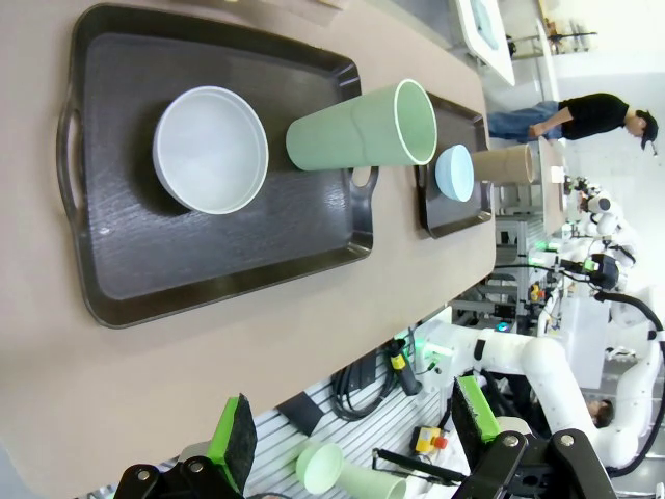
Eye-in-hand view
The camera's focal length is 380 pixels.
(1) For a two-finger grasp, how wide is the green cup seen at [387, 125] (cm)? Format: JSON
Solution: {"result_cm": 7.1}
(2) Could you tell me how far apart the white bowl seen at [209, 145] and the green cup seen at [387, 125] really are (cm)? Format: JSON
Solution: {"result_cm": 17.3}
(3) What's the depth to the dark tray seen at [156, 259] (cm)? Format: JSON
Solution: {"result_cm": 33.5}
